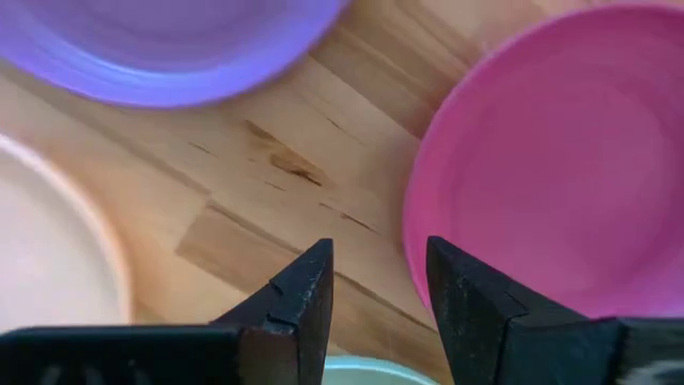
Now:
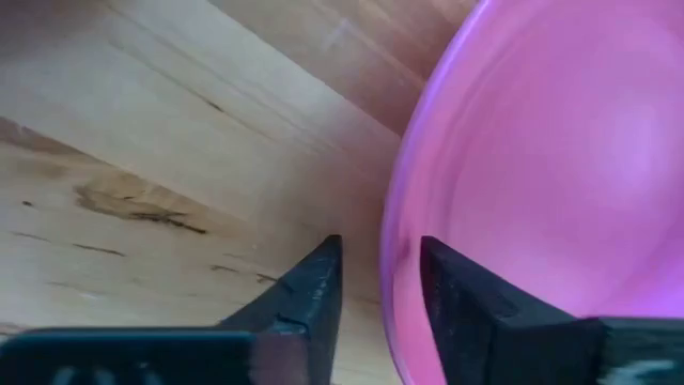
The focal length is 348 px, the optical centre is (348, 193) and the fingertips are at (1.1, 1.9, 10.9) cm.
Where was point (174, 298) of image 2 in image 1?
[300, 218]
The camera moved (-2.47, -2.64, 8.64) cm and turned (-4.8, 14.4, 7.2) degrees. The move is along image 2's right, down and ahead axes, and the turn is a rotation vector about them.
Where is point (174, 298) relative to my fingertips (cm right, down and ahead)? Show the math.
Match in image 1: (300, 218)
Lens distortion: small
With the camera's turn undone = (300, 218) rotated by (4.8, -14.4, -7.2) degrees = (208, 201)
Shift in y = 201 - 298 = -97 px
Pixels from centre = 201 - 193 = 8 px
Depth = (focal length · move down - pixels from centre · move ahead) / shift = (348 · (-2.64) - 8 · 8.64) / (-97) = (-918.72 - 69.12) / (-97) = -987.84 / (-97) = 10.2 cm
Right of the camera = (x - centre x) · depth / focal length = (174 - 348) · 10.2 / 348 = -5.1 cm
Down from the camera = (y - centre y) · depth / focal length = (298 - 193) · 10.2 / 348 = 3.1 cm
Offset = (right, down, depth) - fingertips = (-5.1, 3.1, 10.2) - (1.1, 1.9, 10.9) = (-6.2, 1.2, -0.7) cm
Between the fingers? no
